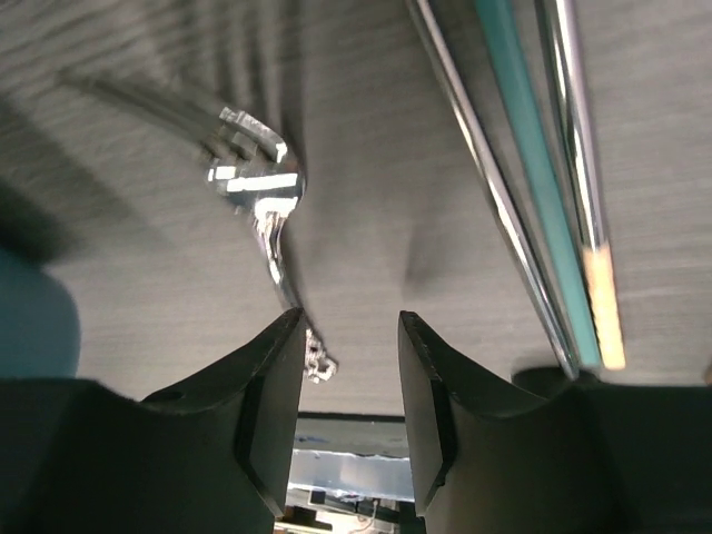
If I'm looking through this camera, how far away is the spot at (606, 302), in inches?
~5.0 inches
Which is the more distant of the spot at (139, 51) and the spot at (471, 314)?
the spot at (471, 314)
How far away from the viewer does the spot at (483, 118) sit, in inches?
~3.5 inches
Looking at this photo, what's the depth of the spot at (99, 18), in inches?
~3.2 inches
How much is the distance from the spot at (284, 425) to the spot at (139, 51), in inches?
~3.5 inches
